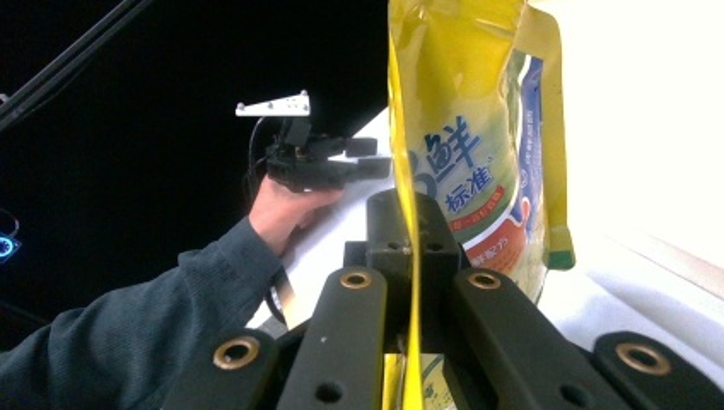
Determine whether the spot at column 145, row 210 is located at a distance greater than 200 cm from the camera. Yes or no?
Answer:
no
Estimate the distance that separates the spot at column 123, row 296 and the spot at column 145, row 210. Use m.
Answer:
about 0.770 m
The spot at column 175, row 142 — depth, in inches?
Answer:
about 41.0 in
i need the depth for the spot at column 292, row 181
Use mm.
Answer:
about 395 mm
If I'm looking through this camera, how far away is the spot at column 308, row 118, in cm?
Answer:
about 38.1 cm
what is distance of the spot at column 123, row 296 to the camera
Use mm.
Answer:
about 413 mm
